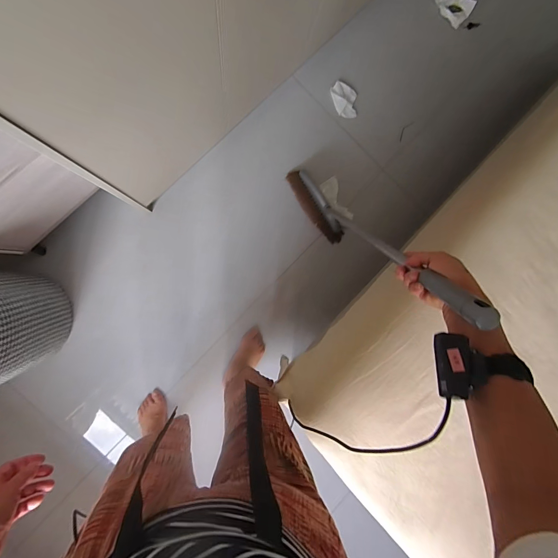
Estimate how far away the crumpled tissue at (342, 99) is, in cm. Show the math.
Edges: (343, 81), (343, 118)
True span ≈ 14.8 cm
Span in pixels = 118 − 81 = 37 px
Focal length ≈ 320 px
Depth = focal length × true span / span in pixels = 320 × 14.8 / 37 = 128.0 cm
